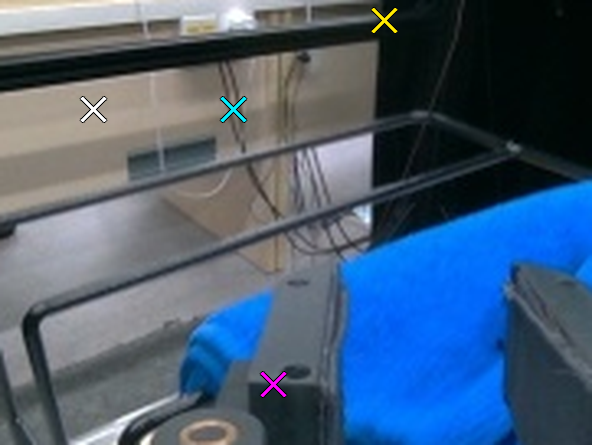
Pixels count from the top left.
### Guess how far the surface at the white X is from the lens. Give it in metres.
1.44 metres

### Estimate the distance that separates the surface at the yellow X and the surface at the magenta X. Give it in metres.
1.31 metres

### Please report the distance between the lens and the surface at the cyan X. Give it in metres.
1.62 metres

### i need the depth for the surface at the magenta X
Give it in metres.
0.07 metres

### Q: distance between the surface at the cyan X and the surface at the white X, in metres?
0.31 metres

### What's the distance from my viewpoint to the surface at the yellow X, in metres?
1.32 metres

